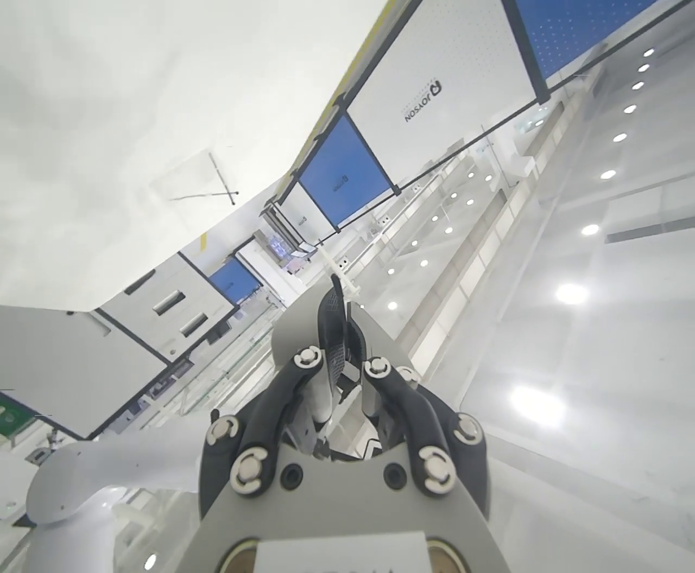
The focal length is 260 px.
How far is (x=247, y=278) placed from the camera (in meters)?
3.819

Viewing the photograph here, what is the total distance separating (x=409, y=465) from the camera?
2.44 inches

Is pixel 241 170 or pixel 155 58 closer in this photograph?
pixel 155 58

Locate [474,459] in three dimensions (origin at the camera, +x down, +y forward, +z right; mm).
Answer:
(41, 64, 34)

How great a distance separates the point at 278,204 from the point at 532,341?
3765 millimetres

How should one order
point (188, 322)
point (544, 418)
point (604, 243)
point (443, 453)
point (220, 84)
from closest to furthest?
1. point (443, 453)
2. point (220, 84)
3. point (188, 322)
4. point (544, 418)
5. point (604, 243)

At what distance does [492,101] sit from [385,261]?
366.1 centimetres

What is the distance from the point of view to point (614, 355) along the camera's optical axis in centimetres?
249.9

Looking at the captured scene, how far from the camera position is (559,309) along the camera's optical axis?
3.097 meters

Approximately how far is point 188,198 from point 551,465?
3.853 m

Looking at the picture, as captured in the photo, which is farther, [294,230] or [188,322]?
[294,230]

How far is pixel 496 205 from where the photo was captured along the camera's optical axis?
15.518 ft

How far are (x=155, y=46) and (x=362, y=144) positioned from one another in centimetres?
248.3

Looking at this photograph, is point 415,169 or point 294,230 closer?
point 415,169

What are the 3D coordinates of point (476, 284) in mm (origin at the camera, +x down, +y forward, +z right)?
(-316, 4115, 2239)

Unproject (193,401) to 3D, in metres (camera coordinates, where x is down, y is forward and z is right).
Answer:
(1.688, 4.211, -2.601)

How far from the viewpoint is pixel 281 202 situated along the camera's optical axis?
10.827 feet

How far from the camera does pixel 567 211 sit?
379.0 cm

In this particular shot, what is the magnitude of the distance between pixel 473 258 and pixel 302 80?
443.9 cm

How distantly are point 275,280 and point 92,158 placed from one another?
12.266ft

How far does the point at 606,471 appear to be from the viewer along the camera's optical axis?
7.365ft

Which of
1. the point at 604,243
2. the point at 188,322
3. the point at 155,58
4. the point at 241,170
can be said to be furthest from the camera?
the point at 604,243

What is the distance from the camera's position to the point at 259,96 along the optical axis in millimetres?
309
